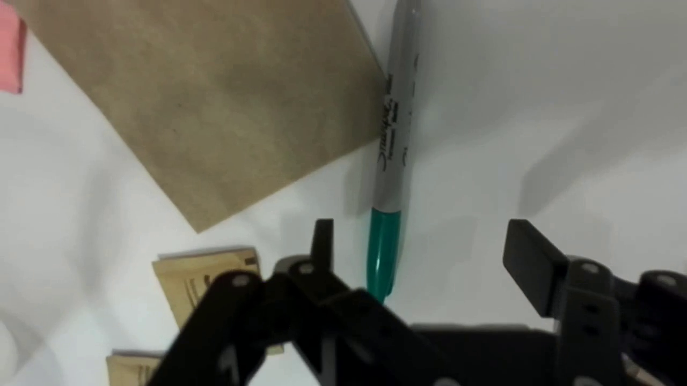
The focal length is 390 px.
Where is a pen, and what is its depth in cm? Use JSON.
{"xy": [392, 157], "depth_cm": 16.1}
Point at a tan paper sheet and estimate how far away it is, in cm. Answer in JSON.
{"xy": [232, 84], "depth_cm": 15.8}
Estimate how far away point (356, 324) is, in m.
0.089
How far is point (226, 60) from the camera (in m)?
0.154
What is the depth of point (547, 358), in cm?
8.6
